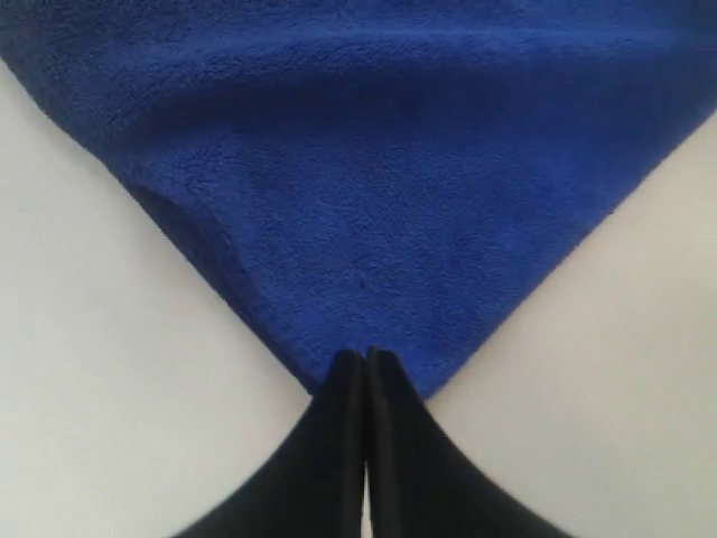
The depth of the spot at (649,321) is 235 millimeters.
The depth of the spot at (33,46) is 165 millimeters.
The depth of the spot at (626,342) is 231 millimeters.
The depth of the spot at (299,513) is 63 millimeters.
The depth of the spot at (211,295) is 181 millimeters.
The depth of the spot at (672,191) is 246 millimeters.
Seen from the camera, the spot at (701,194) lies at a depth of 251 millimeters.
